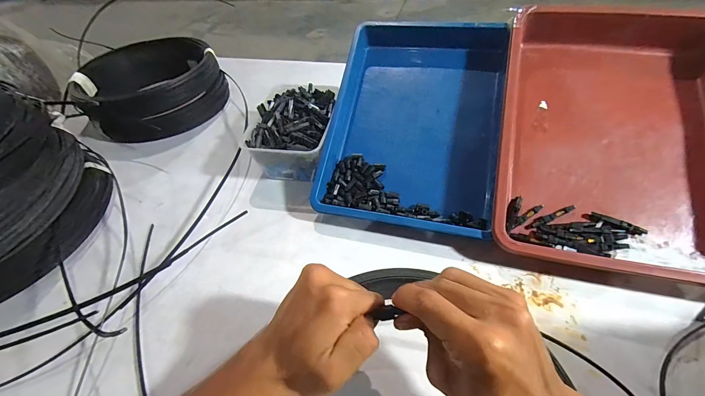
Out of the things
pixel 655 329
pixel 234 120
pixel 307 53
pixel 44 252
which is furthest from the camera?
pixel 307 53

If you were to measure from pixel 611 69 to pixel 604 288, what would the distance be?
0.984 feet

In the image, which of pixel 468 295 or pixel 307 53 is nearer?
pixel 468 295

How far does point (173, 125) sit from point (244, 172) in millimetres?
199

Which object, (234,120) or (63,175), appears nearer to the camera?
(63,175)

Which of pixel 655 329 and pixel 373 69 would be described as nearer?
pixel 655 329

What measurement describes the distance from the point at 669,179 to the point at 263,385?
0.496m

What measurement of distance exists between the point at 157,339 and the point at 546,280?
0.430 meters

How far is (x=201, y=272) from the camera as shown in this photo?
1.275 ft

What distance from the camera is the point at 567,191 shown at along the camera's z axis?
395 mm

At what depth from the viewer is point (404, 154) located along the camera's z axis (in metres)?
0.452

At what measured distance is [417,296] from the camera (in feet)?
0.666

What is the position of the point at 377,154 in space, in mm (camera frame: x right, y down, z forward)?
(36, -63, 458)

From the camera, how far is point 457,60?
1.590 feet

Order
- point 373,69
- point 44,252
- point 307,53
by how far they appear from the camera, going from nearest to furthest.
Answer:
point 44,252, point 373,69, point 307,53

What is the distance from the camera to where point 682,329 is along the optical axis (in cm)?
30.3

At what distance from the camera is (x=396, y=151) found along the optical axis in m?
0.455

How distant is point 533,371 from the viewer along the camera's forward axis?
6.92 inches

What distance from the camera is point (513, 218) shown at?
15.25 inches

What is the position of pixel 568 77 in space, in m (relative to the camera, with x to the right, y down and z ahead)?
(0.300, -0.167, 0.437)

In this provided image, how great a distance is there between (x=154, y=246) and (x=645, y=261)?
22.90 inches

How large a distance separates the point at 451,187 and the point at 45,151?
513 millimetres

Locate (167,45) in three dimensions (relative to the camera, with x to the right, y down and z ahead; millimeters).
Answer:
(-381, -313, 647)
